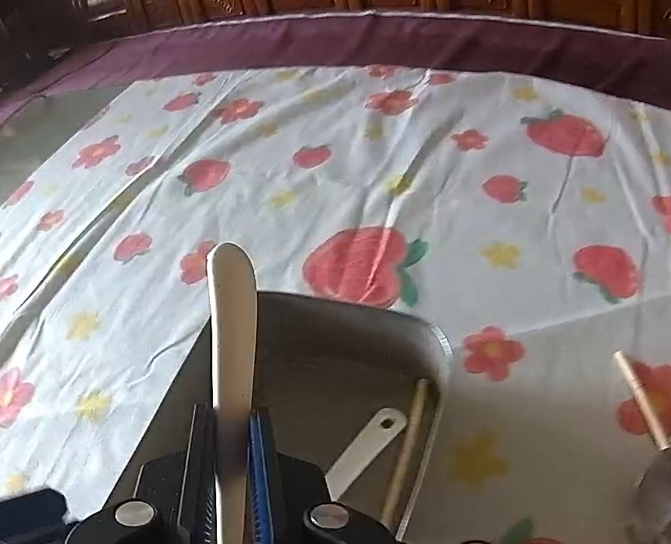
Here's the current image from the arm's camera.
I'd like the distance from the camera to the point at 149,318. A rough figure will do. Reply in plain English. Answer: The point at 149,318 is at a depth of 319 millimetres.
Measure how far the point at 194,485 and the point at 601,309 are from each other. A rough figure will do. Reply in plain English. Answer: The point at 194,485 and the point at 601,309 are 275 millimetres apart.
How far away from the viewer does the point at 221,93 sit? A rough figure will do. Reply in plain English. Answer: In this image, the depth of the point at 221,93 is roughly 560 millimetres.
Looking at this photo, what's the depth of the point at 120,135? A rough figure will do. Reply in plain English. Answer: The point at 120,135 lies at roughly 539 millimetres from the camera.
